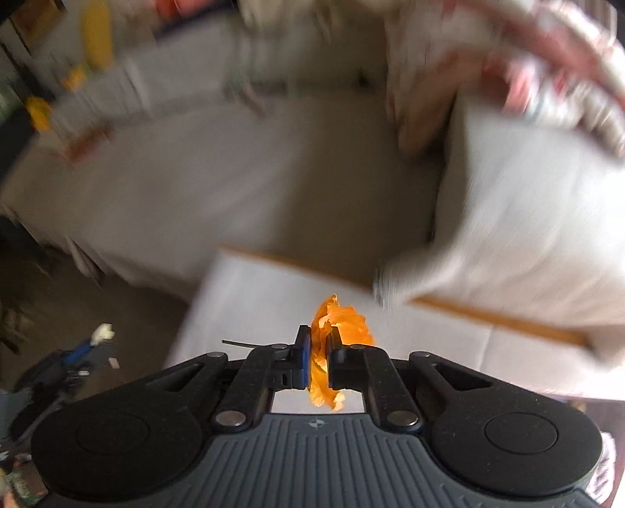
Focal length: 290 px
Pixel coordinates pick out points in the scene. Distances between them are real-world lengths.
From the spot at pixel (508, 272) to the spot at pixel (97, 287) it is 152.9 cm.
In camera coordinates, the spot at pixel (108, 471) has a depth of 3.2 cm.
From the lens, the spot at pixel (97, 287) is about 111.8 cm away.
